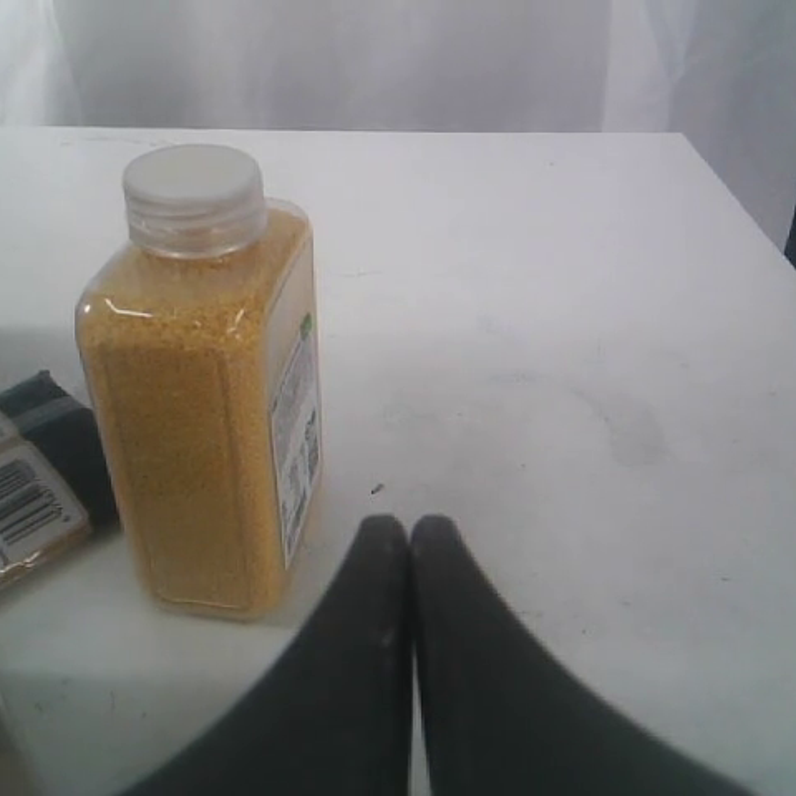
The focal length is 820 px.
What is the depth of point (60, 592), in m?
0.314
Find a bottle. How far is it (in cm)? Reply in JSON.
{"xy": [206, 400], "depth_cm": 24.1}
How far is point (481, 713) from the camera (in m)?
0.070
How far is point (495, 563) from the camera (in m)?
0.329
